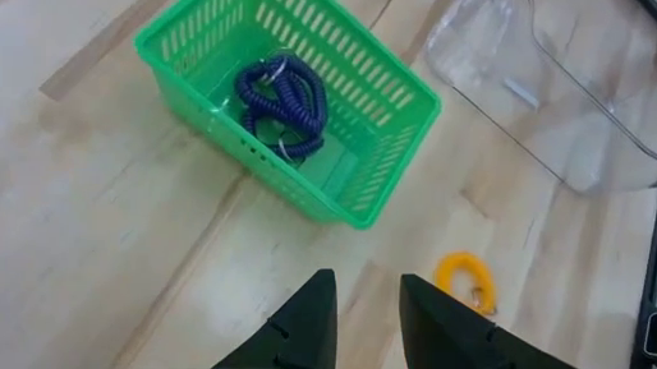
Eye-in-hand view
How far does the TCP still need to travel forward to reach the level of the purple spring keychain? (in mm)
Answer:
191 millimeters
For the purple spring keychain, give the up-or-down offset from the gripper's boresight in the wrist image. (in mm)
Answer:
up 36 millimeters
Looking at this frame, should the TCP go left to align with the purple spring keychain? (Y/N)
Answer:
Y
